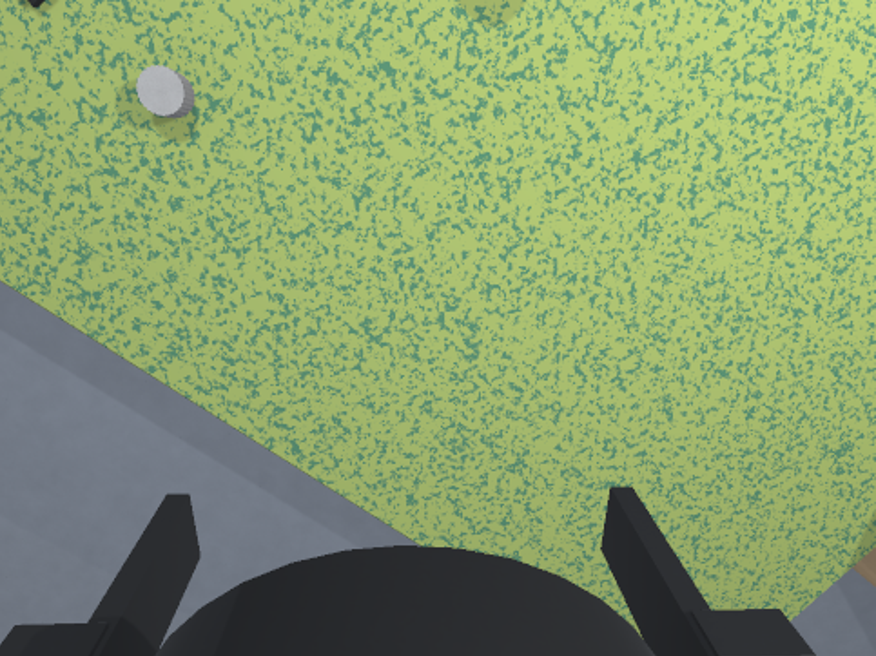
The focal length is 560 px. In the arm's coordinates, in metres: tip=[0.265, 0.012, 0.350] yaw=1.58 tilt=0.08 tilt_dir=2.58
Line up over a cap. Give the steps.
Cap: at (165, 91)
Going straight down, the gripper lands at: (380, 277)
Gap right in the picture ≈ -0.131 m
Gap up in the picture ≈ 0.122 m
Picture right, in the arm's axes = (cos(yaw), sin(yaw)) = (cos(1.58), sin(1.58)) = (-0.009, 1.000)
Picture up, in the arm's axes = (-sin(yaw), cos(yaw)) = (-1.000, -0.009)
Move = gap right × picture right + gap up × picture up = -0.131 × (-0.009, 1.000) + 0.122 × (-1.000, -0.009) = (-0.121, -0.132) m
Goal = tip + move = (0.265, 0.012) + (-0.121, -0.132) = (0.144, -0.120) m
Distance to move = √((-0.121)² + (-0.132)²) = 0.179 m
Lined up to begin with (within 0.02 m)? 0.179 ≥ 0.02, so no
